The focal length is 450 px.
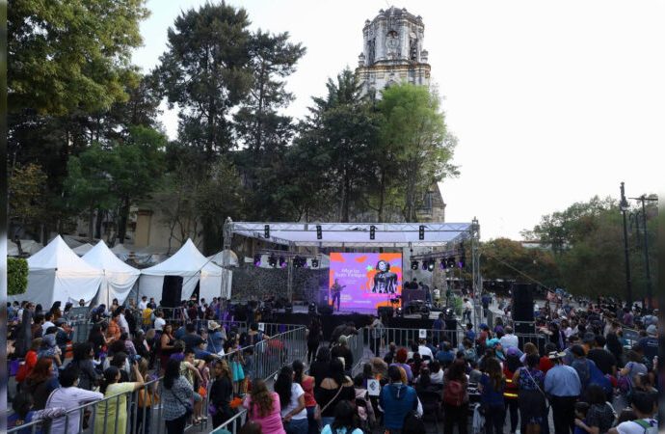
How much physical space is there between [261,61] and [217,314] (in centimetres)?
2622

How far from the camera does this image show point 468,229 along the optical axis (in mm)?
16516

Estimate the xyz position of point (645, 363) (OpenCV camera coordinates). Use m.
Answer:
(5.28, 2.46, 7.61)

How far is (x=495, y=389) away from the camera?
21.1ft

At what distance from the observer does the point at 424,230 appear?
16.9 meters

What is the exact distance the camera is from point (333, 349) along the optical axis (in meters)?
7.28

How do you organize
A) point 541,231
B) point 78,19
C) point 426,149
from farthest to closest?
point 541,231 → point 426,149 → point 78,19

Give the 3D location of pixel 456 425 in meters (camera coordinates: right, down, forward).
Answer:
(2.09, 3.53, 7.63)

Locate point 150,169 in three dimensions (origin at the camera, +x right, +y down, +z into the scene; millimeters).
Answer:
(-14029, -3684, 34844)

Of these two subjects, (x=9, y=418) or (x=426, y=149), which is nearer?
(x=9, y=418)

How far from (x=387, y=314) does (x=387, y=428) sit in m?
11.8

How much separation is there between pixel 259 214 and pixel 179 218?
646 centimetres

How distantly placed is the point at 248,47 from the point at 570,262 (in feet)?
95.2

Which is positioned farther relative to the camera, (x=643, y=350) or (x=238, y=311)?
(x=238, y=311)

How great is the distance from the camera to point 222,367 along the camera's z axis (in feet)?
20.1

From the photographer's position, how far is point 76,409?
15.0 ft

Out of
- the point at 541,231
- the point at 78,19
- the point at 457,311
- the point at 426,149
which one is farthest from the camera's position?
the point at 541,231

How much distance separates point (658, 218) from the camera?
3.74 ft

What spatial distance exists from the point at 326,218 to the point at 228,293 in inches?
574

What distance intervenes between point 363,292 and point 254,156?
18.8 metres

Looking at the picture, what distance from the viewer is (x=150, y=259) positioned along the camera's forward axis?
3353 centimetres

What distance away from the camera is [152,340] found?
9.85 metres

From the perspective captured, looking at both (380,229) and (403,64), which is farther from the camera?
(403,64)
